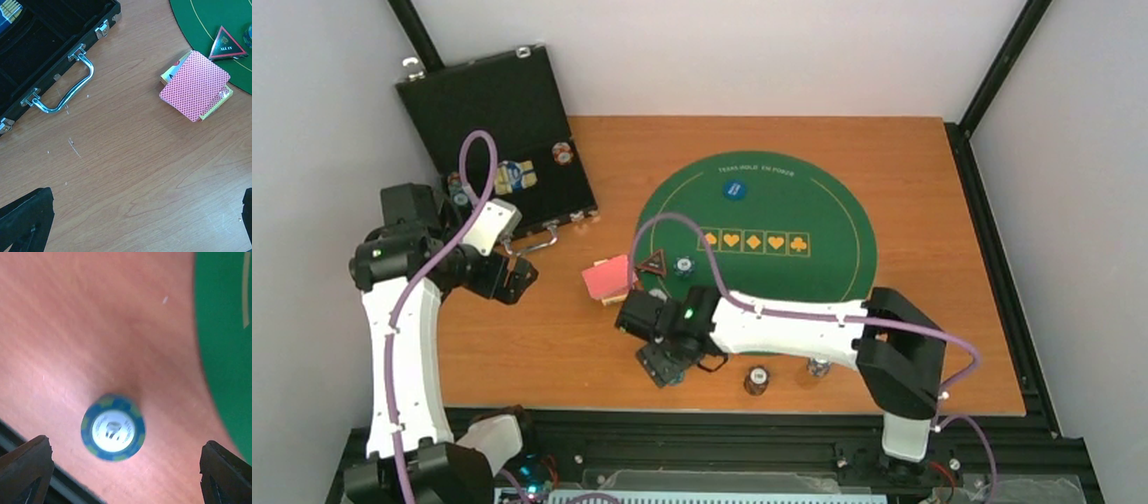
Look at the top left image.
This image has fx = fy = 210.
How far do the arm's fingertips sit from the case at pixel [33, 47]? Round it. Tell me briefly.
Around 13 inches, I'd say.
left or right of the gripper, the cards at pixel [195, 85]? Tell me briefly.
Easy: right.
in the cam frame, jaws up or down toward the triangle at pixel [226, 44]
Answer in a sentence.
Shift up.
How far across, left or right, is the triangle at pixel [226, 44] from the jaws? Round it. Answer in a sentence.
It's 5 inches to the right.
